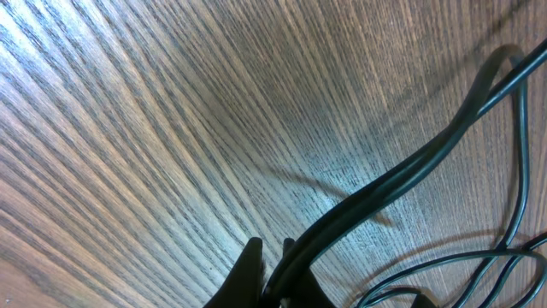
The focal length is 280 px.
distant one of the spot at pixel (216, 258), the spot at pixel (232, 269): the spot at pixel (216, 258)
depth diff the spot at pixel (393, 253) - the spot at pixel (352, 107): 5.0 centimeters
the spot at pixel (329, 112) z distance from camera: 10.0 centimeters
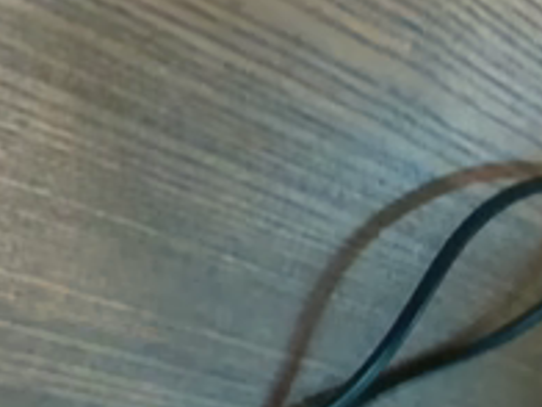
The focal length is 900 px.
distant one of the spot at pixel (449, 286), the spot at pixel (264, 170): the spot at pixel (449, 286)
the spot at pixel (288, 120) z distance from camera: 16.3 centimeters
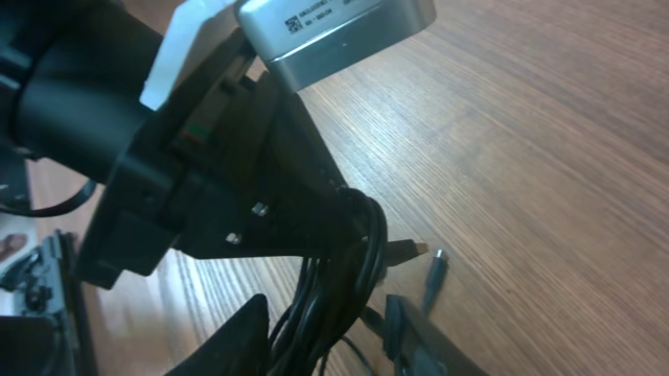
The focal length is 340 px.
distant one of the spot at pixel (544, 66), the spot at pixel (100, 36): the spot at pixel (544, 66)
the spot at pixel (581, 112) z distance from camera: 27.5 centimeters
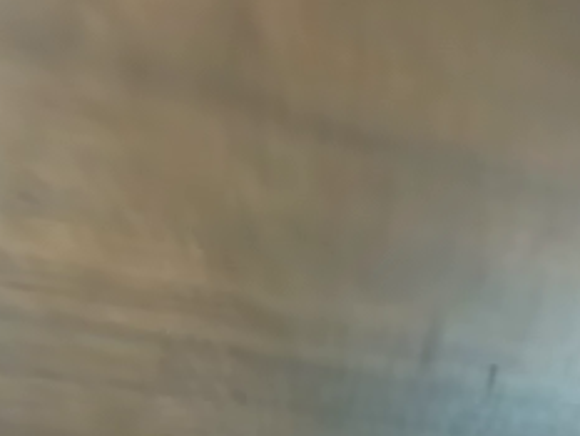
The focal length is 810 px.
the spot at pixel (265, 240) z distance from camera: 19.0 centimeters
